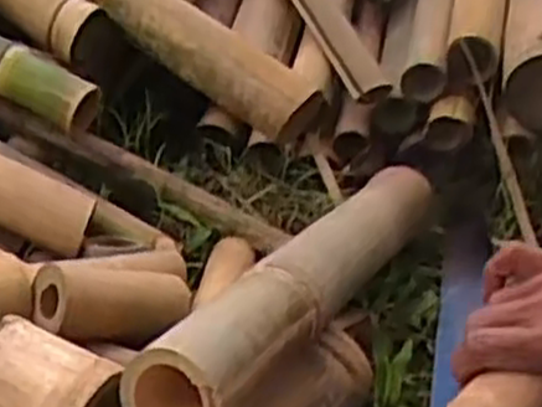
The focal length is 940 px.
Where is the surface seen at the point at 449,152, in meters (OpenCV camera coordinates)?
(0.183, -0.053, 1.019)

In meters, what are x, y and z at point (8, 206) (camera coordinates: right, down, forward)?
(-0.240, 0.002, 0.844)

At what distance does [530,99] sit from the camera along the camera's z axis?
38.02 inches

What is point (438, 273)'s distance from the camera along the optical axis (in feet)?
3.139

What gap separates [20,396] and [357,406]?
0.294m

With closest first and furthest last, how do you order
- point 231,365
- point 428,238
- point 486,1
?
point 231,365 < point 428,238 < point 486,1

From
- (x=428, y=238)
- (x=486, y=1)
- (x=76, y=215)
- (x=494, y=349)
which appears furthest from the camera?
(x=486, y=1)

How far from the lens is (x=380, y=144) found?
102.5 cm

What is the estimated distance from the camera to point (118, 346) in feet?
2.402

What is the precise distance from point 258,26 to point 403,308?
1.274 ft

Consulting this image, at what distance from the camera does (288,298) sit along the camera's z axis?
0.679m

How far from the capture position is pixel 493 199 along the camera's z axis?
1.016 meters

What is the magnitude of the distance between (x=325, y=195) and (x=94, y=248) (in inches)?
10.05

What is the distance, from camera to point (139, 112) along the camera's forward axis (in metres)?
0.941

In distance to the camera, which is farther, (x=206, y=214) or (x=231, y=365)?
(x=206, y=214)

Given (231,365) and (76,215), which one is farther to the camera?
(76,215)

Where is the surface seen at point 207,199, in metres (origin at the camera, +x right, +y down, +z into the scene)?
(-0.063, -0.004, 0.938)

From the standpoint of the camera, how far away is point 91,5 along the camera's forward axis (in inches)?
36.48

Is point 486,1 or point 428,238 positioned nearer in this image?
point 428,238

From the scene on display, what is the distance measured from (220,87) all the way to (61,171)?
0.182 meters

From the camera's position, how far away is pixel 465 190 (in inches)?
41.54

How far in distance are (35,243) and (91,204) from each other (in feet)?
0.214

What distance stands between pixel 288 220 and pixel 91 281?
0.949 ft
